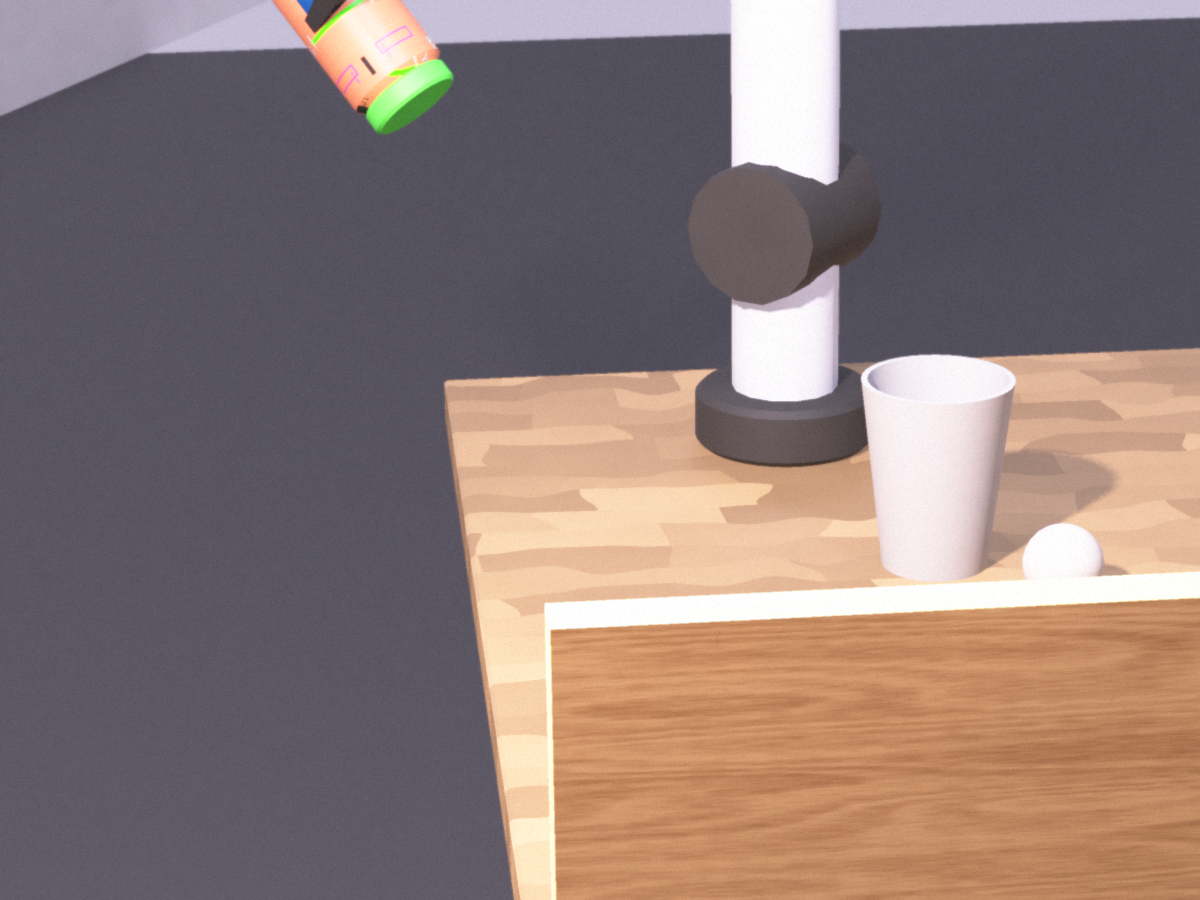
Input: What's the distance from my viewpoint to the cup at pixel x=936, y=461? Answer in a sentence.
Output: The cup at pixel x=936, y=461 sits about 171 centimeters away.
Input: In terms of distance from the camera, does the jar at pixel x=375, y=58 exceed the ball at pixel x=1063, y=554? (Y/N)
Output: Y
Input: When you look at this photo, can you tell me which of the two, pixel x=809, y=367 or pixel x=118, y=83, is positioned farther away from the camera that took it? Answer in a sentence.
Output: That's pixel x=118, y=83.
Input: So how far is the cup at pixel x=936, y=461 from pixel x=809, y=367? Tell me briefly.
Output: 22 centimeters
